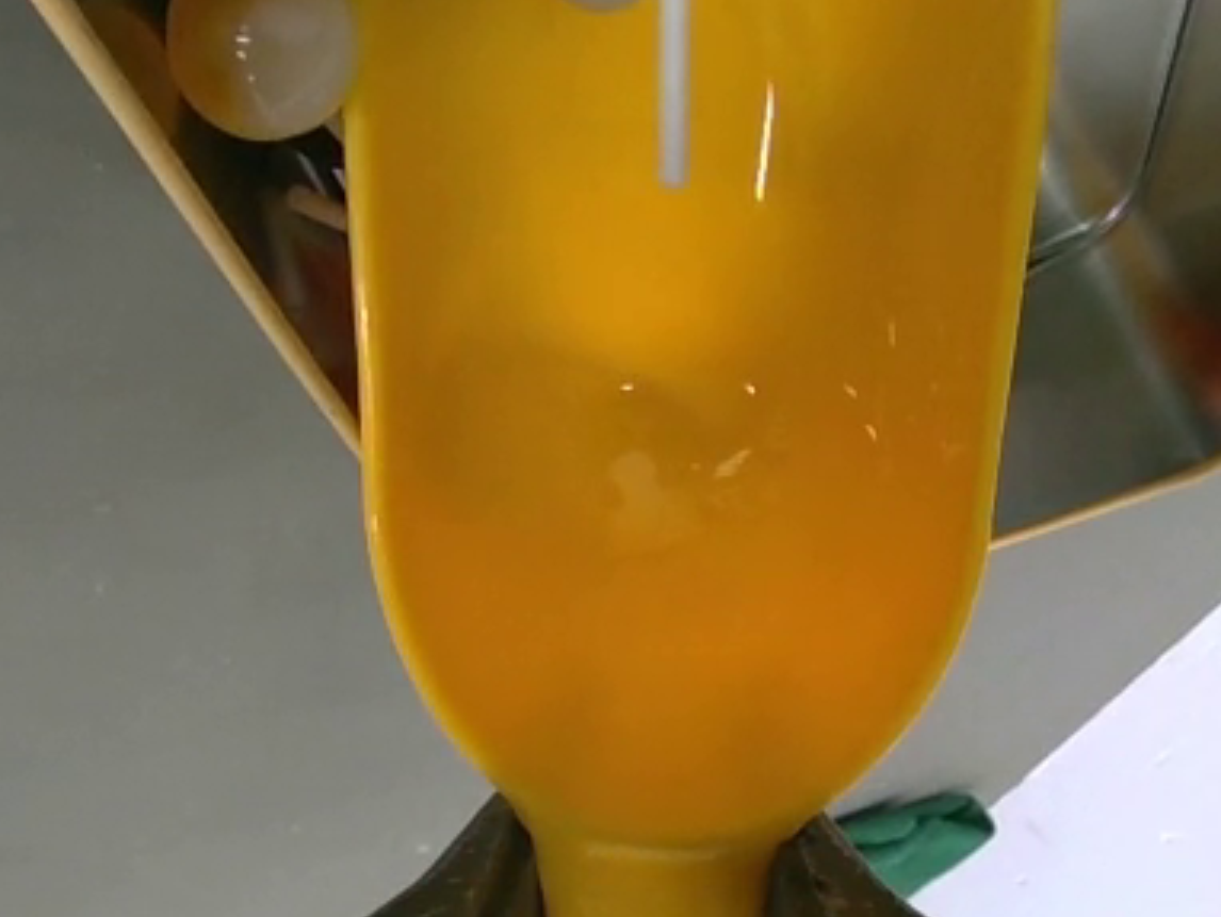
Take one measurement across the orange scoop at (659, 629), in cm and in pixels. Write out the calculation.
Actual size ≈ 5.3 cm
Edge pixels: (394, 629), (960, 629)
Size in pixels = 960 - 394 = 566 px
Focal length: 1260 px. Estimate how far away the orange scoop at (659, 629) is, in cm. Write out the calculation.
Distance from the camera = focal length × actual size / size in pixels = 1260 × 5.3 / 566 = 11.8 cm
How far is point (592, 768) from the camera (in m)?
0.12
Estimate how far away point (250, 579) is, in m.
0.21
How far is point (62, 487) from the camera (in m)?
0.18
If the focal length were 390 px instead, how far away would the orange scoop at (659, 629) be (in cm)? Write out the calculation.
Distance from the camera = focal length × actual size / size in pixels = 390 × 5.3 / 566 = 3.7 cm
